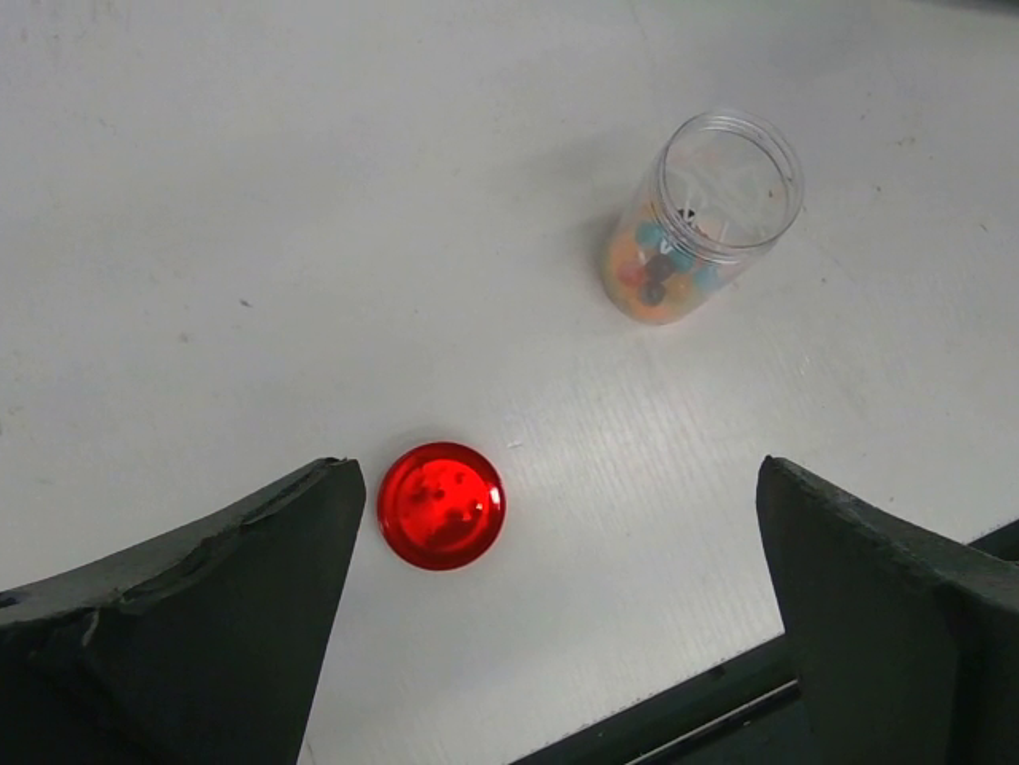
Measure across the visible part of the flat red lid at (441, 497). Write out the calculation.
Physical size ≈ 6.5 cm
Edge pixels: (441, 442), (441, 569)
Size in the image = 569 - 442 = 127 px
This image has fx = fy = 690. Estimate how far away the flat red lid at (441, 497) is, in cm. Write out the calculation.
Depth = focal length × physical size / size in the image = 690 × 6.5 / 127 = 35.3 cm
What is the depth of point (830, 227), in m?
0.420
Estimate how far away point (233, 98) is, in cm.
38.4
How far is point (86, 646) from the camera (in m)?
0.065
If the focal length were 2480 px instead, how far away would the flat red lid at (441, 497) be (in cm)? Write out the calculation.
Depth = focal length × physical size / size in the image = 2480 × 6.5 / 127 = 126.9 cm
